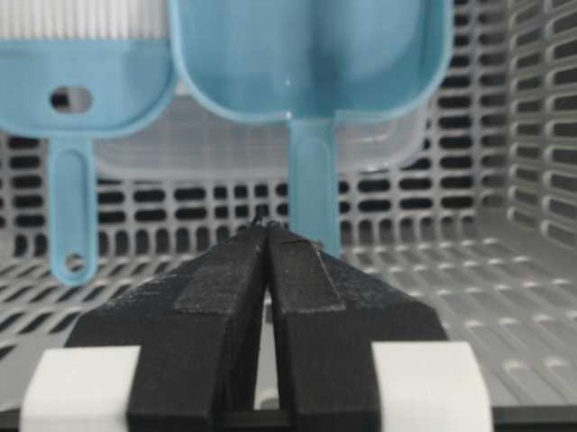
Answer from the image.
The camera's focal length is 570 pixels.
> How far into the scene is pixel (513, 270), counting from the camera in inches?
14.4
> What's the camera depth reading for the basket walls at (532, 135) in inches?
14.7
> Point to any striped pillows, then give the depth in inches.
Can't see any striped pillows.
